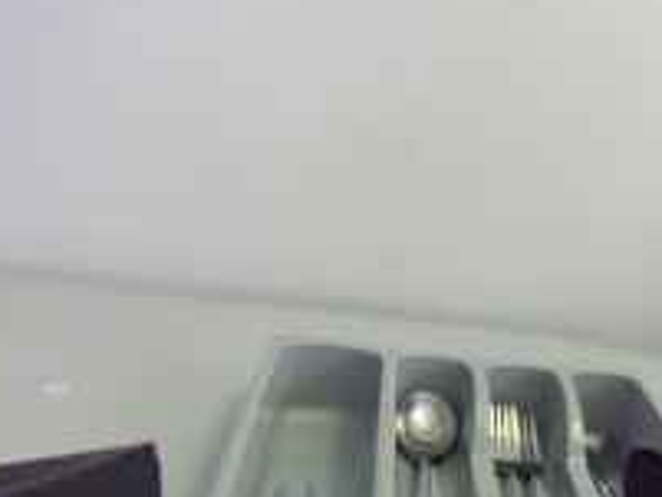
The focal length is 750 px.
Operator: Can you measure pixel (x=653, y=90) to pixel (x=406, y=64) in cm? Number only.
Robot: 27.0
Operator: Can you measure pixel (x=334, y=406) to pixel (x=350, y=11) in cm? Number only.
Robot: 41.3
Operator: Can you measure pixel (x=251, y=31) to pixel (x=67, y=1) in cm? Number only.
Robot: 21.4
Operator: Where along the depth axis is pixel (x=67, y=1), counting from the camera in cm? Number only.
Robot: 76.3
